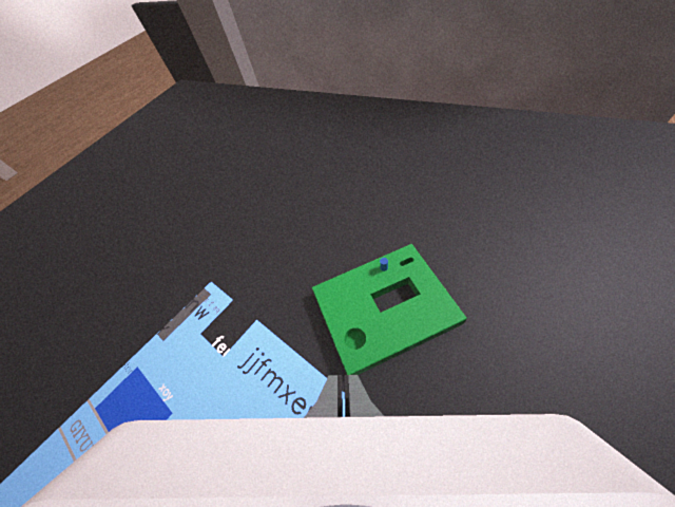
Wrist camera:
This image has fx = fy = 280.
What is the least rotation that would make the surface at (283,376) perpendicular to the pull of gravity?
0 degrees
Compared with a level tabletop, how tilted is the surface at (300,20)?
90 degrees
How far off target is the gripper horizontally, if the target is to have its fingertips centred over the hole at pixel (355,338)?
4 cm
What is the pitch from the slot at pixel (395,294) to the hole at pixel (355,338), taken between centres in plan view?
5 cm
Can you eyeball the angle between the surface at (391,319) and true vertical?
90 degrees
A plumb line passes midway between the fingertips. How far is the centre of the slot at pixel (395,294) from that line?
8 cm
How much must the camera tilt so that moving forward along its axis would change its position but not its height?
55 degrees
